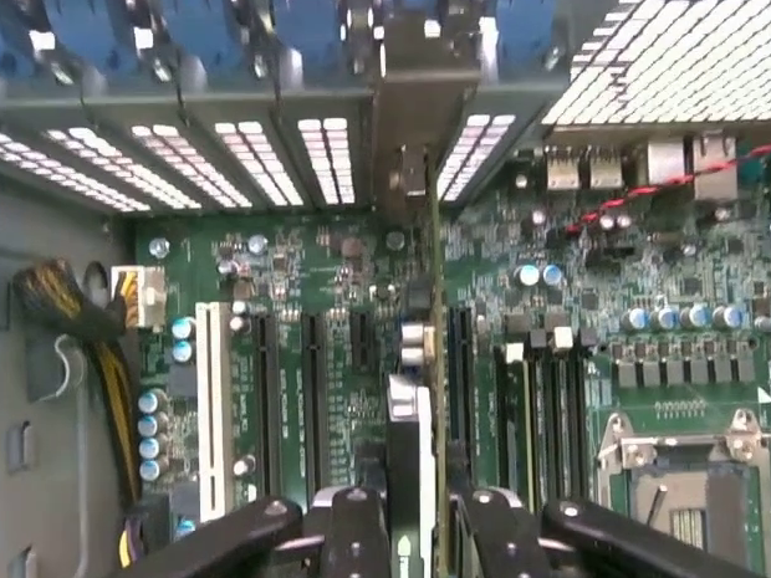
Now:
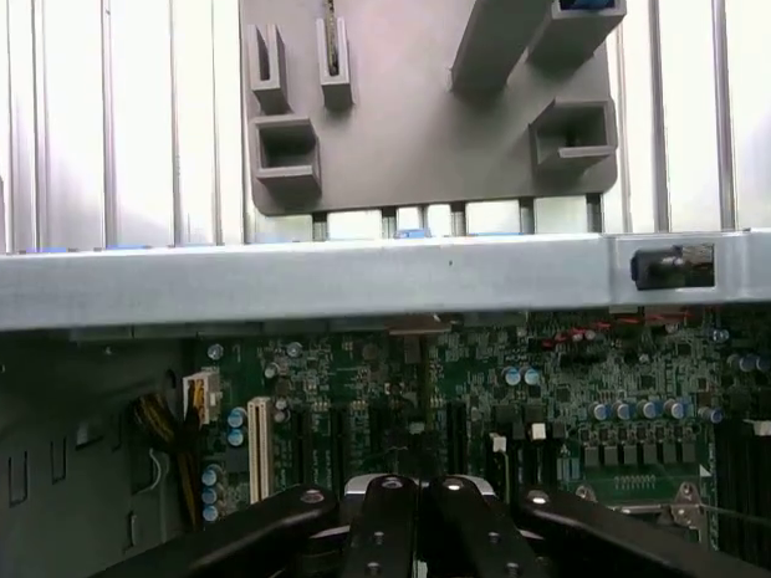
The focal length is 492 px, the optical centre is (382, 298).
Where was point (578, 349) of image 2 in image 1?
[608, 244]
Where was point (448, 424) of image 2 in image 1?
[449, 336]
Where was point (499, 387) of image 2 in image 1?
[511, 291]
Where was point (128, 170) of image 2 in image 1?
hidden
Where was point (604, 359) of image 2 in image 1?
[640, 258]
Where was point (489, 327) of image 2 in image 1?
[498, 216]
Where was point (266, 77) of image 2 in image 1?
out of view
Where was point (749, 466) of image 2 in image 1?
out of view
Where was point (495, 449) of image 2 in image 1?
[509, 360]
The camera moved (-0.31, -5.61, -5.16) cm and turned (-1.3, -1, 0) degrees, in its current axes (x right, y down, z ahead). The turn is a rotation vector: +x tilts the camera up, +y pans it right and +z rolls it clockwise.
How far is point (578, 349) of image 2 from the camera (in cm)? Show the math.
In image 1: (608, 244)
Lens distortion: small
With the camera's turn undone = (608, 244) rotated by (1.3, 1, 0) degrees = (619, 232)
Disparity in y = 232 − 349 = -117 px
Pixels from centre = 232 − 298 = -66 px
Depth = (focal length × move down − pixels from centre × move ahead) / disparity = (492 × (-5.61) − (-66) × (-5.16)) / (-117) = (-2760.12 − 340.56) / (-117) = -3100.68 / (-117) = 26.5 cm
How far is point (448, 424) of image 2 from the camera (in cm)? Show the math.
In image 1: (449, 336)
Lens distortion: small
With the camera's turn undone = (449, 336) rotated by (1.3, 1, 0) degrees = (458, 325)
Disparity in y = 325 − 424 = -99 px
Pixels from centre = 325 − 298 = 27 px
Depth = (focal length × move down − pixels from centre × move ahead) / disparity = (492 × (-5.61) − 27 × (-5.16)) / (-99) = (-2760.12 − (-139.32)) / (-99) = -2620.8 / (-99) = 26.5 cm
